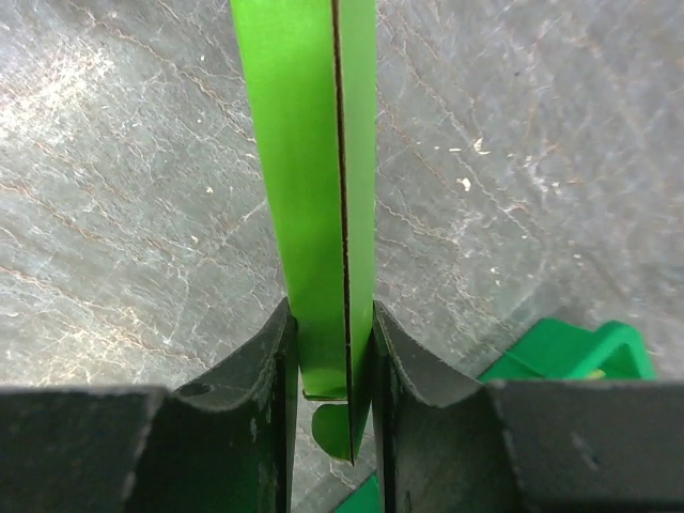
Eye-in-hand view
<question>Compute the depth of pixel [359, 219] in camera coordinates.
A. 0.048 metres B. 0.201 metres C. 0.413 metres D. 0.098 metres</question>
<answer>D.</answer>
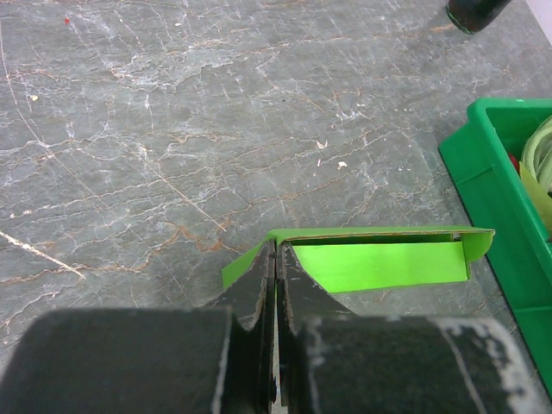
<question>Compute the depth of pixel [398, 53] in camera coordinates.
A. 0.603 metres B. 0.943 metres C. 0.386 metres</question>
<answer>C.</answer>
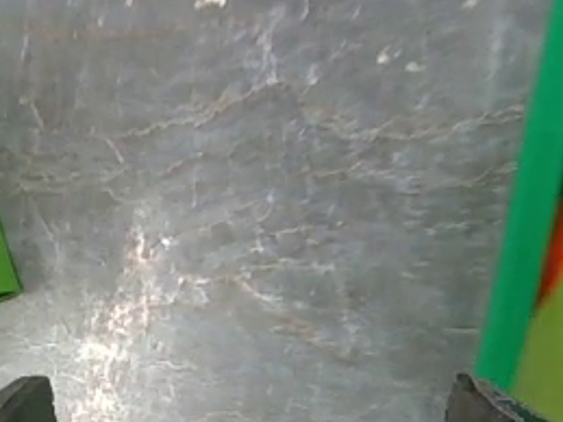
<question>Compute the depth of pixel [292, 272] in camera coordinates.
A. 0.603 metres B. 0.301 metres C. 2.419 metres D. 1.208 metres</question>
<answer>B.</answer>
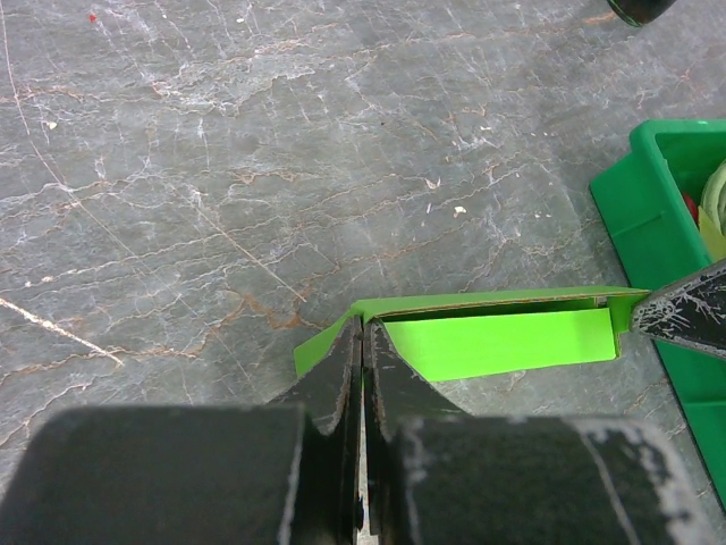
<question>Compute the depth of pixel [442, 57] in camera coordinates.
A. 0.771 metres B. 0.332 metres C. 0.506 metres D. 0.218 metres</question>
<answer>B.</answer>
